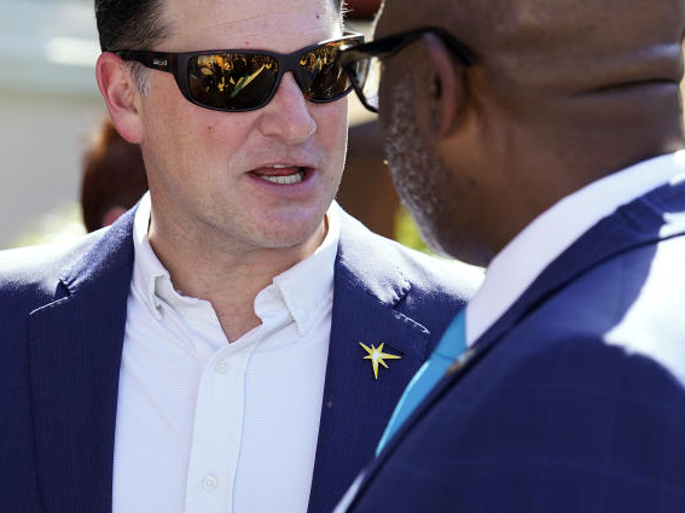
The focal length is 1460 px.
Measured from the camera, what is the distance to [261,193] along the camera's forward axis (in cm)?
260

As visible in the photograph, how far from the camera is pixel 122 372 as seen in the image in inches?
98.7

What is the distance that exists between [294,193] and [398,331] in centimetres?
31

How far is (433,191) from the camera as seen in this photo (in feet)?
5.37

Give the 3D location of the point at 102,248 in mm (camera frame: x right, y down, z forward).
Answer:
(-441, -15, 2665)

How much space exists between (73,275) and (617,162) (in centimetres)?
131

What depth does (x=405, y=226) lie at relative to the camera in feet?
17.6

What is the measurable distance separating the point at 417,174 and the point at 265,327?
92 cm

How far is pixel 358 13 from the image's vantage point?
9.80 metres

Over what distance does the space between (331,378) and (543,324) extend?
104cm

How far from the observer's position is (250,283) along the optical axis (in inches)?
103

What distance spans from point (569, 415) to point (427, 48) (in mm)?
439

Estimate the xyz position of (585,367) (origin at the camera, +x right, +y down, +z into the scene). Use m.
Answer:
(0.23, 0.10, 1.37)

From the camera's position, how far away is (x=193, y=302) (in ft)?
8.45

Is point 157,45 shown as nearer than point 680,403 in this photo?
No

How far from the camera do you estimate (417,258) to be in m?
2.73

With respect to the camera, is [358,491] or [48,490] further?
[48,490]

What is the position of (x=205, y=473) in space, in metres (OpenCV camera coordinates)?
(-0.22, 0.35, 2.37)

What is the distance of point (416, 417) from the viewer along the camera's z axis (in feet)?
4.99

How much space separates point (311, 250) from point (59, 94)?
415cm

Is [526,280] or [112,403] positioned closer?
[526,280]
